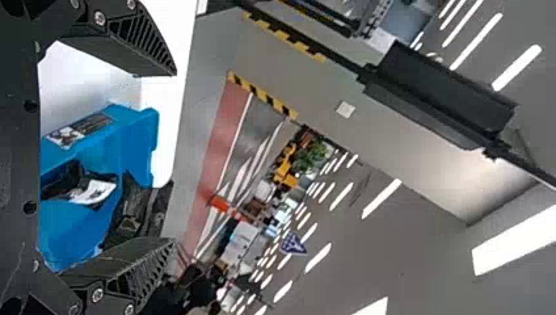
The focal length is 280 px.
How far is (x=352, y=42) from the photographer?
2646 mm

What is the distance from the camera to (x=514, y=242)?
6.648 ft

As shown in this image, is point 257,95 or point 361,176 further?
point 361,176

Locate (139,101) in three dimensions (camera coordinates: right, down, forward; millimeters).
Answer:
(-281, -111, 572)

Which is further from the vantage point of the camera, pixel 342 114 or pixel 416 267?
pixel 416 267

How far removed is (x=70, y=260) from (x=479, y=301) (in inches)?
100.66

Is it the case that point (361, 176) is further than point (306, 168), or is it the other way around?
point (306, 168)

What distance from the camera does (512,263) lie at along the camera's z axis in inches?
77.99

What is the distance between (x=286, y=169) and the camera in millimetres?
10547

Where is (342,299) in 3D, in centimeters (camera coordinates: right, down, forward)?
(94.2, 209.6, 411.9)

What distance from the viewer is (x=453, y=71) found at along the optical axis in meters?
1.469

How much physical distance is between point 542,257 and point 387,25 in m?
11.538

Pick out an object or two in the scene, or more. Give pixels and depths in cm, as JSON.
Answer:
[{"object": "blue bin", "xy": [140, 148], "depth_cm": 57.4}]

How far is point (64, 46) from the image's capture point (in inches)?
14.66

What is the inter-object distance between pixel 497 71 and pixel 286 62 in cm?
320.4

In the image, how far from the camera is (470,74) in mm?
4600

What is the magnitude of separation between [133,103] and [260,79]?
219.5 cm

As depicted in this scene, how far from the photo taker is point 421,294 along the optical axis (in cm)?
269.0
